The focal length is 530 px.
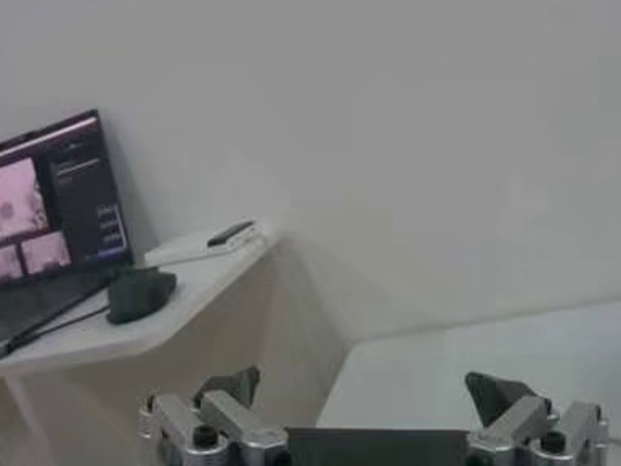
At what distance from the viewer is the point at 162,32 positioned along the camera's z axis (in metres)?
0.799

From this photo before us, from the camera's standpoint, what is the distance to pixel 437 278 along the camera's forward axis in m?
0.757

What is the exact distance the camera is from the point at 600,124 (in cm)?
64.0

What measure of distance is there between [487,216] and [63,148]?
678 millimetres

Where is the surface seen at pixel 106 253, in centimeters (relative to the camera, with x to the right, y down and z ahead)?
(-33.0, 3.3, 88.2)

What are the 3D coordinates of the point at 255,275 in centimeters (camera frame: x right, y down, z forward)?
(-8.5, 6.8, 84.7)

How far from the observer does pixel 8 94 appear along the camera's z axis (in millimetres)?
916

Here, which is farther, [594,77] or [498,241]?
[498,241]

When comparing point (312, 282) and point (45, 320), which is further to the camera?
point (312, 282)

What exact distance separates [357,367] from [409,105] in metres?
0.371

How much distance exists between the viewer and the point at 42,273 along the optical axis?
93.2 centimetres

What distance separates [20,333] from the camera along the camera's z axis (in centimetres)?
63.4

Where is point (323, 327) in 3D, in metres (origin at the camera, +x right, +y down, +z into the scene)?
(0.022, 0.149, 0.836)

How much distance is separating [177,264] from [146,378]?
319 millimetres

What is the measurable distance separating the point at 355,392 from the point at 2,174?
709 millimetres

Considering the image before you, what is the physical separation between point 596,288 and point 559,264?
0.059 metres

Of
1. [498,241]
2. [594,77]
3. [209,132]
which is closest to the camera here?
[594,77]

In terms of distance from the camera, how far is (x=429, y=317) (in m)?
0.775

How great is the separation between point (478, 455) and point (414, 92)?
2.020 feet

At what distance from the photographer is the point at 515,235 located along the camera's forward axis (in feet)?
2.316

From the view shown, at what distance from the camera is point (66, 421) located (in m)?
1.072

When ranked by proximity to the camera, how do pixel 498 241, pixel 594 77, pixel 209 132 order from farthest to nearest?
1. pixel 209 132
2. pixel 498 241
3. pixel 594 77

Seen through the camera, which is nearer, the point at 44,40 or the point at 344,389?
the point at 344,389
